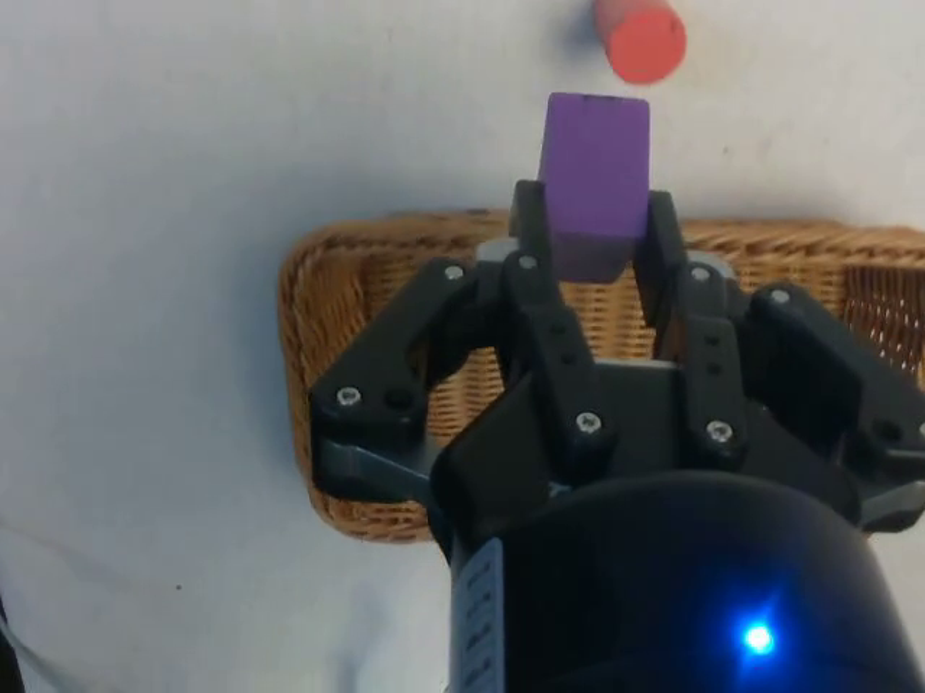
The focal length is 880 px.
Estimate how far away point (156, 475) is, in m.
0.53
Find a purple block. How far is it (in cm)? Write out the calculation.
Position in the image: (596, 143)
Opposite edges: (591, 282), (596, 97)
Size in the image = sqrt((596 - 591)**2 + (282 - 97)**2) = 185 px
Physical size ~ 4.8 cm
Depth = focal length * physical size / size in the image = 880 * 4.8 / 185 = 22.8 cm
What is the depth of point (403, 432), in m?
0.15
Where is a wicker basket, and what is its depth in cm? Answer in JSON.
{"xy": [344, 270], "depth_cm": 41.5}
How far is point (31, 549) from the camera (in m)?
0.57
